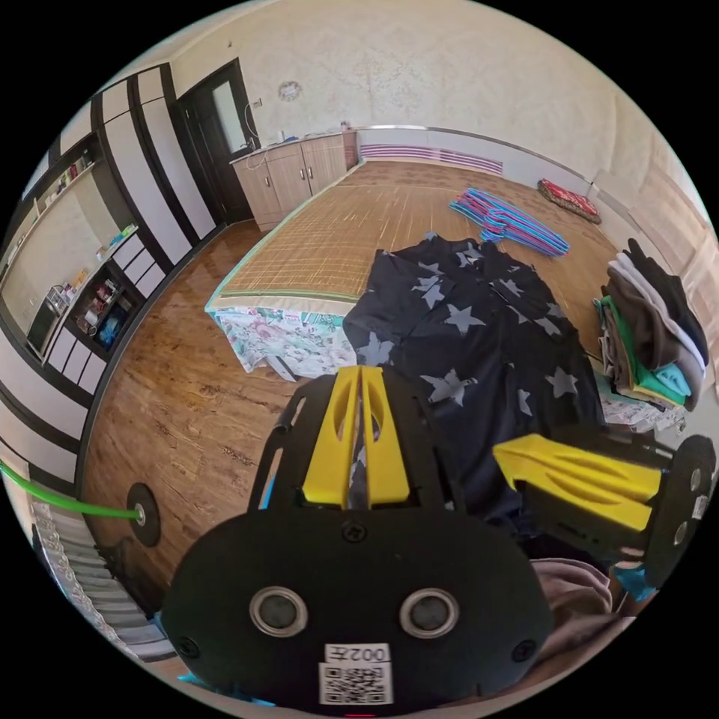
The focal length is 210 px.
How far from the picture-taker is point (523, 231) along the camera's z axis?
0.56m

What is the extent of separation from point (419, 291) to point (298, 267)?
0.38 metres

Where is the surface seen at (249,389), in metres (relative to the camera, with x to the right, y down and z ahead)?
(-0.643, 0.132, 1.103)

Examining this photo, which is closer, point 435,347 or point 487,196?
point 435,347

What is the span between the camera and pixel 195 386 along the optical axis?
1147 millimetres

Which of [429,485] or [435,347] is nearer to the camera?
[429,485]

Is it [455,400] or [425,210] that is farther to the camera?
[425,210]

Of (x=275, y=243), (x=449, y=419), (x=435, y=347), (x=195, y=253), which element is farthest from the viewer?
(x=195, y=253)

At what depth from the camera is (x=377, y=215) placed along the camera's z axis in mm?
759

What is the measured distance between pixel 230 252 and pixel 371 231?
2333 mm

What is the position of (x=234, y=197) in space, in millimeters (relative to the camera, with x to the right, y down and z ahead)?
(-1921, -2522, 2192)

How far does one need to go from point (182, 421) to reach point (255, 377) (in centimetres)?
60.4

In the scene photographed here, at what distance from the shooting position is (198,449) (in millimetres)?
936

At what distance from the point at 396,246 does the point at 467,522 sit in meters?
0.71

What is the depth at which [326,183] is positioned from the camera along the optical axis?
1566 mm

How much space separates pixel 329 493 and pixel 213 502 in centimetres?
126.0

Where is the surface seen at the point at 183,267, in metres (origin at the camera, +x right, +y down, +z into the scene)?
(-2.510, -1.384, 2.112)

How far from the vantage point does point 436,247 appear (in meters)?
0.56

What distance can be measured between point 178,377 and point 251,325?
1.19 meters

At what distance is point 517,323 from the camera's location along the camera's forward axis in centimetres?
40.5

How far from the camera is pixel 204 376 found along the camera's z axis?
1182mm

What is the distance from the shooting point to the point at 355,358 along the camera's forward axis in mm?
598

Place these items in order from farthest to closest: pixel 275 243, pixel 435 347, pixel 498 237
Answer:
pixel 275 243
pixel 498 237
pixel 435 347
